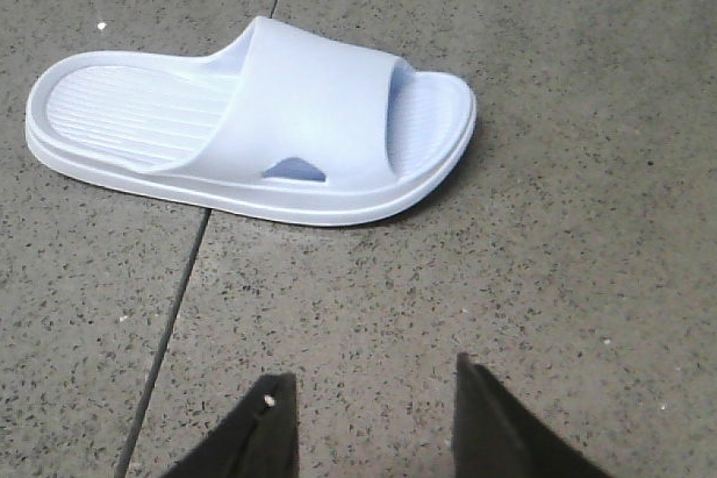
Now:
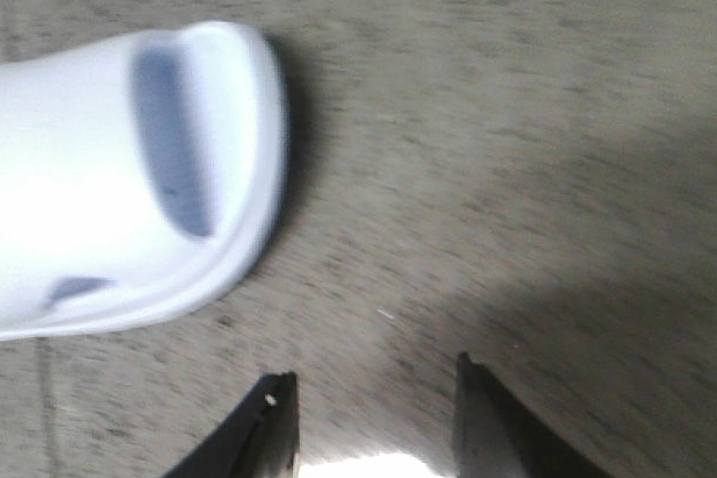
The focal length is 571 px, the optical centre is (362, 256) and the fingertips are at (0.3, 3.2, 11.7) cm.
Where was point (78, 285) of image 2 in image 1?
[297, 167]
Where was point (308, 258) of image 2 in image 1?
[442, 226]
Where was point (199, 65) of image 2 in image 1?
[421, 92]
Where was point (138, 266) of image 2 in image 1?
[347, 171]
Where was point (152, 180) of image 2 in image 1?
[385, 128]
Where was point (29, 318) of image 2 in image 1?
[241, 176]
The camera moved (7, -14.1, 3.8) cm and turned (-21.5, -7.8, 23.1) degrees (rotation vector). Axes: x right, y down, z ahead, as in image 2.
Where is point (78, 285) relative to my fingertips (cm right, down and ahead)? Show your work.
Match in image 1: (297, 167)
Lens distortion: small
Without the rotation = (297, 167) rotated by (21.5, 7.8, -23.1) degrees = (291, -47)
Parallax in y = -47 − 285 = -332 px
Pixels from centre = -47 − 256 = -303 px
Depth = (focal length × move down − pixels from centre × move ahead) / parallax = (571 × (-14.1) − (-303) × 3.8) / (-332) = (-8051.1 − (-1151.4)) / (-332) = -6899.7 / (-332) = 20.8 cm
Right of the camera ≈ -10.2 cm
Down from the camera ≈ 1.1 cm
From the fingertips = (right, down, depth) − fingertips = (-10.2, 1.1, 20.8) − (0.3, 3.2, 11.7) = (-10.5, -2.1, 9.1) cm
Would the fingertips close on that exact spot? no
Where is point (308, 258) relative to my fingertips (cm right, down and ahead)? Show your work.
Match in image 1: (442, 226)
Lens distortion: small
Without the rotation = (442, 226) rotated by (21.5, 7.8, -23.1) degrees = (467, -55)
Parallax in y = -55 − 258 = -313 px
Pixels from centre = -55 − 256 = -311 px
Depth = (focal length × move down − pixels from centre × move ahead) / parallax = (571 × (-14.1) − (-311) × 3.8) / (-313) = (-8051.1 − (-1181.8)) / (-313) = -6869.3 / (-313) = 21.9 cm
Right of the camera = (x − centre x) × depth / focal length = (308 − 362) × 21.9 / 571 = -2.1 cm
Down from the camera = (y − centre y) × depth / focal length = (258 − 256) × 21.9 / 571 = 0.1 cm
From the fingertips = (right, down, depth) − fingertips = (-2.1, 0.1, 21.9) − (0.3, 3.2, 11.7) = (-2.4, -3.1, 10.2) cm
Would the fingertips close on that exact spot? no
